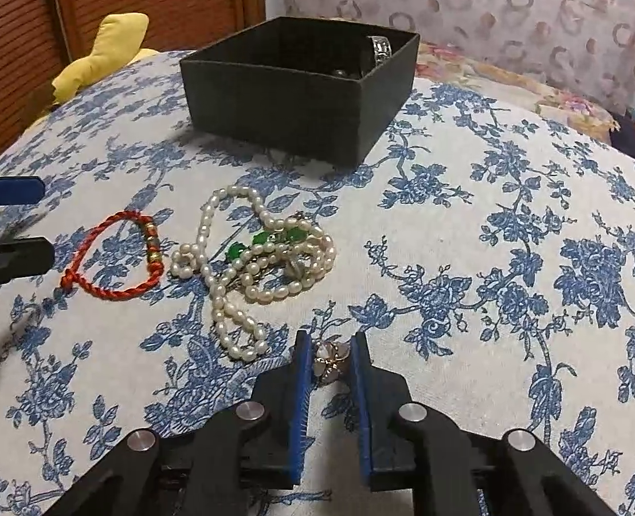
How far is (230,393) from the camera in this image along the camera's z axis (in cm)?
12.1

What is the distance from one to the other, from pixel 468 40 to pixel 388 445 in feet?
6.982

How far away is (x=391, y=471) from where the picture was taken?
64mm

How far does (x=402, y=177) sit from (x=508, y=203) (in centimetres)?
6.5

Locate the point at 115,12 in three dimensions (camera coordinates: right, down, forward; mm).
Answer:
(-556, -662, 665)

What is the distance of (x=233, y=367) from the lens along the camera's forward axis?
0.128m

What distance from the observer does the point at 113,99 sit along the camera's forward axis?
302 millimetres

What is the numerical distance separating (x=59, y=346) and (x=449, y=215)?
0.207 metres

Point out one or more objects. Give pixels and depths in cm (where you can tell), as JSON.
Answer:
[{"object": "black jewelry box", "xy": [275, 105], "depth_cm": 18.9}, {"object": "pearl necklace", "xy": [230, 311]}, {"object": "yellow plush toy", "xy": [115, 42], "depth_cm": 50.1}, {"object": "red cord bracelet", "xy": [126, 215]}, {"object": "small gold-and-white ornament", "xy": [331, 363], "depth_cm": 12.4}]

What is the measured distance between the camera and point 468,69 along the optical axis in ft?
3.404

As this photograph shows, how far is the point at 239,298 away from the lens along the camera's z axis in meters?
0.148

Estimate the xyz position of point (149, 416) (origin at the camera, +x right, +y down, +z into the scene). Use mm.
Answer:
(-65, 60, 114)

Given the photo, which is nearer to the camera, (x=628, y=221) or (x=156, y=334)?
(x=156, y=334)

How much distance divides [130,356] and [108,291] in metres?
0.037

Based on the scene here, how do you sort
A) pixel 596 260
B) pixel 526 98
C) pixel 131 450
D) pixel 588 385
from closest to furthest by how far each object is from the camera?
pixel 131 450 < pixel 588 385 < pixel 596 260 < pixel 526 98

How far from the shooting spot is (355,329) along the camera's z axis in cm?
13.7

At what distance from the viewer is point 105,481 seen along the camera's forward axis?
0.052 m

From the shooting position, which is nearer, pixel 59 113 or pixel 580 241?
pixel 580 241
